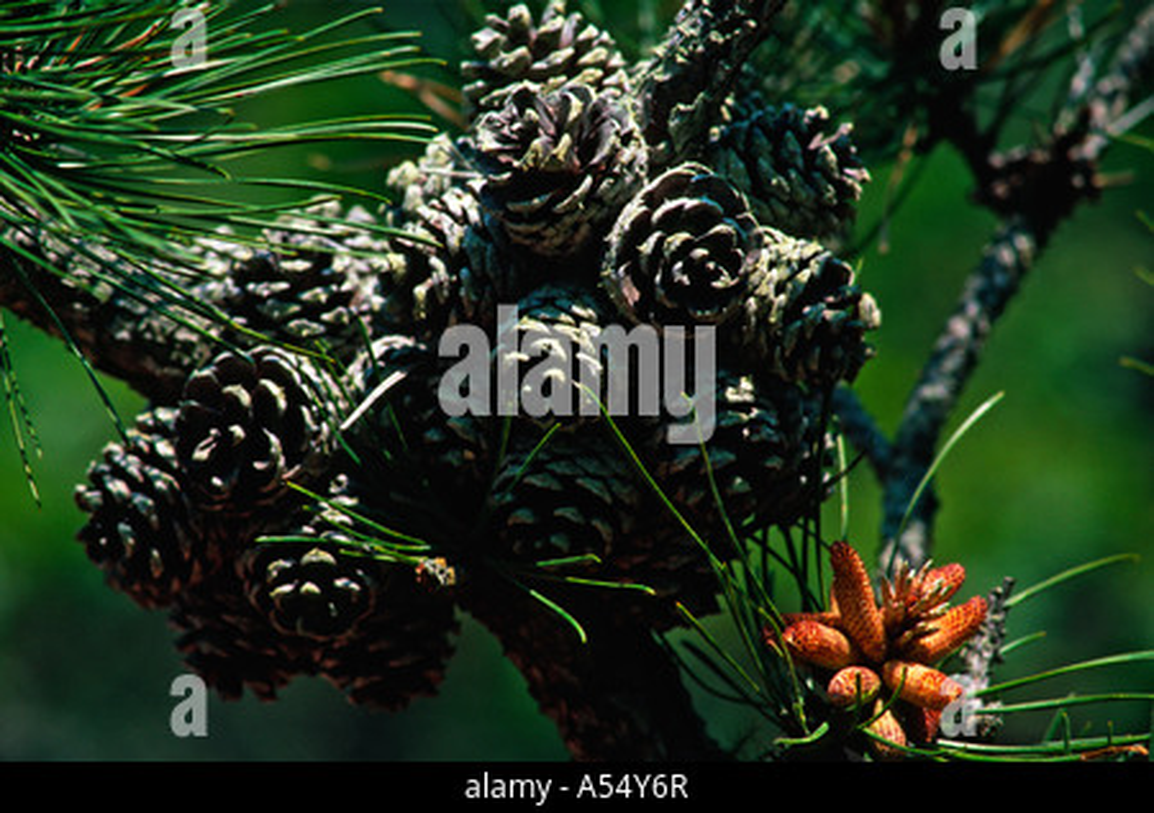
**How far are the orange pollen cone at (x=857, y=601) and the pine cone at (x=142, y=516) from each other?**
185 mm

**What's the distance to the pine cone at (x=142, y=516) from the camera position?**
482 mm

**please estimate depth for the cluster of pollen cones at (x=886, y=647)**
477 mm

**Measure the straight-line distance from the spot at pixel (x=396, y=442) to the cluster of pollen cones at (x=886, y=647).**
136 mm

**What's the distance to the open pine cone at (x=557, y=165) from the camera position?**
462 mm

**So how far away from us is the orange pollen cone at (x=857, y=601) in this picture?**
474 mm

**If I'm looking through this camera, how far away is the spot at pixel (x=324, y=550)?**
476 mm

